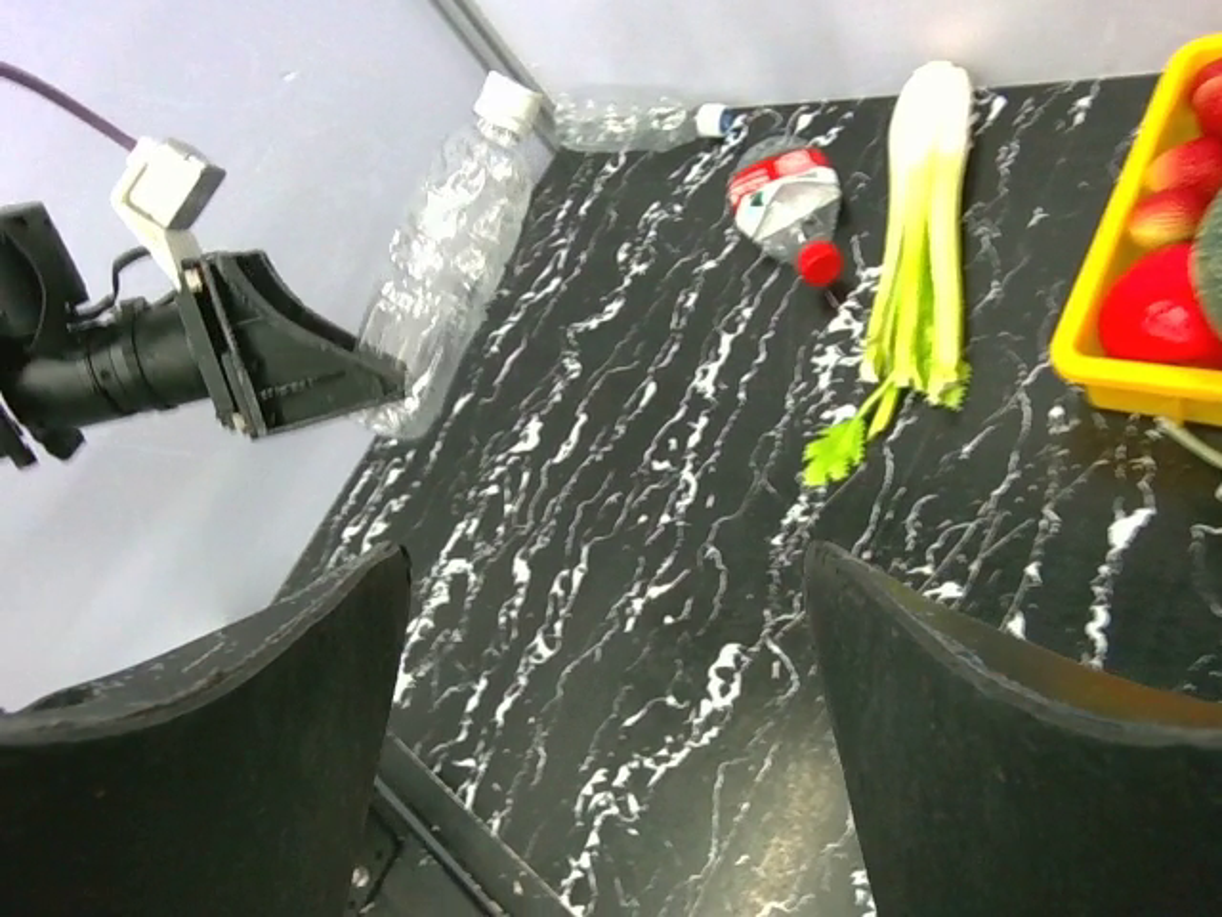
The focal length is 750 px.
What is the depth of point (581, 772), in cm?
52.4
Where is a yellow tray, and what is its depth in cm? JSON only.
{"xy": [1156, 390], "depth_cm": 38.2}
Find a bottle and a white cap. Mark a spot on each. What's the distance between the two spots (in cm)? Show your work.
Bottle: at (451, 247), depth ≈ 40.1 cm
White cap: at (506, 104), depth ≈ 38.0 cm
Gap in the image plane ≈ 7.5 cm
Depth gap = 40.1 - 38.0 = 2.1 cm
Distance = sqrt(gap in the image plane^2 + depth gap^2) = sqrt(7.5^2 + 2.1^2) = 7.8 cm
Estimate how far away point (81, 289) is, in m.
0.405
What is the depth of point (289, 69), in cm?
74.4
